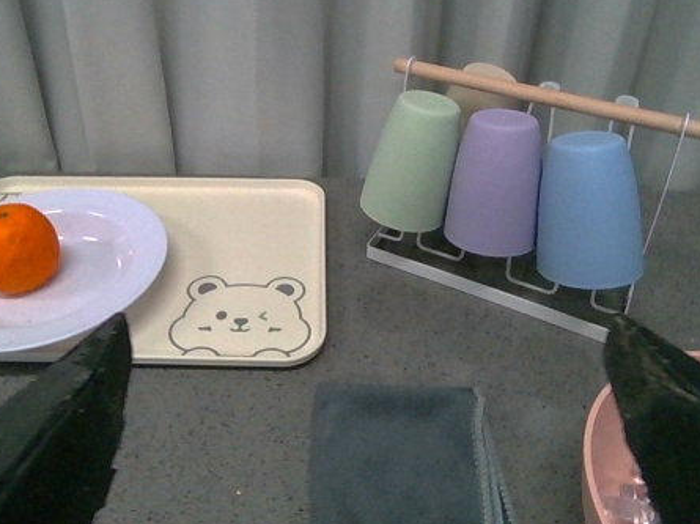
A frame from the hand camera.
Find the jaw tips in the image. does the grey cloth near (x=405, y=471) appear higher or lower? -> In the image, the grey cloth near (x=405, y=471) appears lower than the jaw tips.
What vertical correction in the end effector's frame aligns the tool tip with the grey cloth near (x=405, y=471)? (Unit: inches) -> It's 11.3 in down.
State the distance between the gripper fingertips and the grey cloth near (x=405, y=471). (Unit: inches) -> Estimated at 13.5 in.
